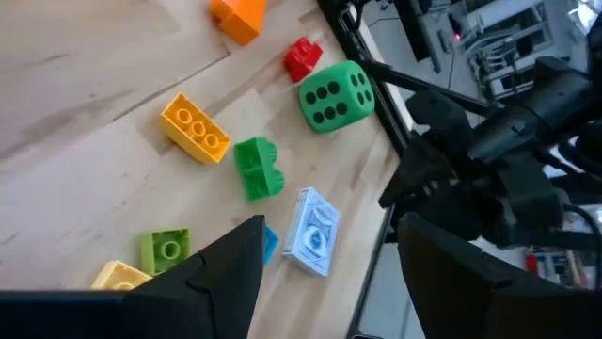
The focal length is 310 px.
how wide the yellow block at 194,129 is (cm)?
~4 cm.
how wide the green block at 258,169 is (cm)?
~4 cm.
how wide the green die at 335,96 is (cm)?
~10 cm.
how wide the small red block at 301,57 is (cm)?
~4 cm.
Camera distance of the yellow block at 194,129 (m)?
~0.28 m.
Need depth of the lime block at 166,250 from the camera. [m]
~0.23 m.
